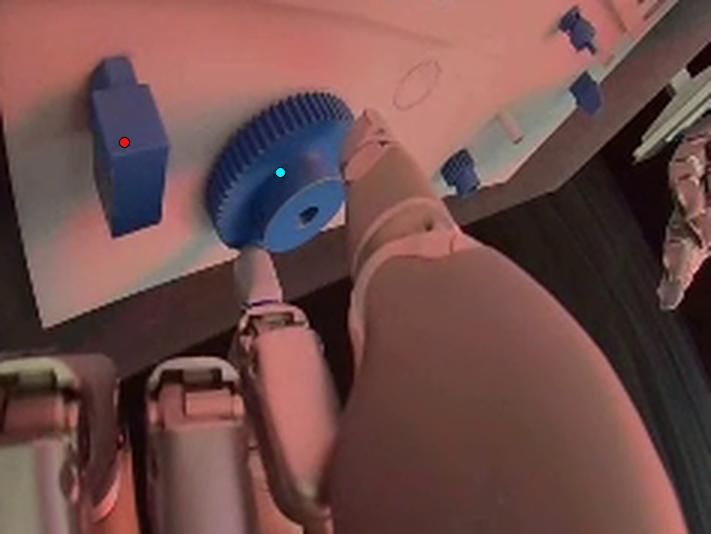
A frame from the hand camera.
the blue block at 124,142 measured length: 3.1 centimeters
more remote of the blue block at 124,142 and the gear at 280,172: the gear
